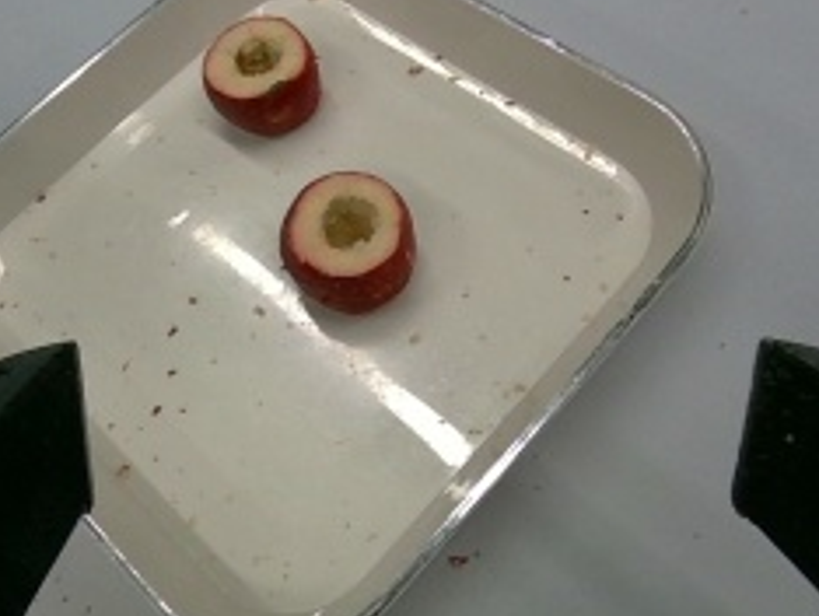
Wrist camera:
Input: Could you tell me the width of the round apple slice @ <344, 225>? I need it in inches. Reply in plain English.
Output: About 1.1 inches, judging by the image.
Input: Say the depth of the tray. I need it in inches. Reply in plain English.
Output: Estimated at 6.6 inches.
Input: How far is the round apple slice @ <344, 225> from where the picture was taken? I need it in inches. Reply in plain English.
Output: Looks like 6.7 inches.
